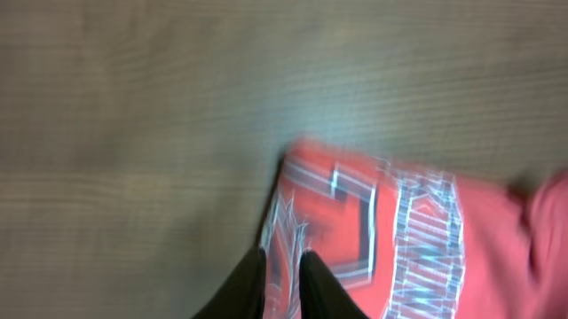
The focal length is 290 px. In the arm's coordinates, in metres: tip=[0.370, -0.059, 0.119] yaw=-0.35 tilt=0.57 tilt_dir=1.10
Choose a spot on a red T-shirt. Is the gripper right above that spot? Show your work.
Red T-shirt: at (417, 231)
Spot straight below the gripper: (271, 222)
Offset right in the picture: about 0.112 m
Offset up in the picture: about -0.006 m
Picture right, in the arm's axes = (cos(yaw), sin(yaw)) = (cos(-0.35), sin(-0.35)) = (0.939, -0.343)
Picture up, in the arm's axes = (-sin(yaw), cos(yaw)) = (0.343, 0.939)
Move = offset right * picture right + offset up * picture up = 0.112 * (0.939, -0.343) + (-0.006) * (0.343, 0.939) = (0.103, -0.044) m
New position = tip + move = (0.370, -0.059) + (0.103, -0.044) = (0.473, -0.103) m
Distance to move = sqrt(0.103^2 + (-0.044)^2) = 0.112 m
Lined up (within 0.02 m)? 0.112 >= 0.02, so no
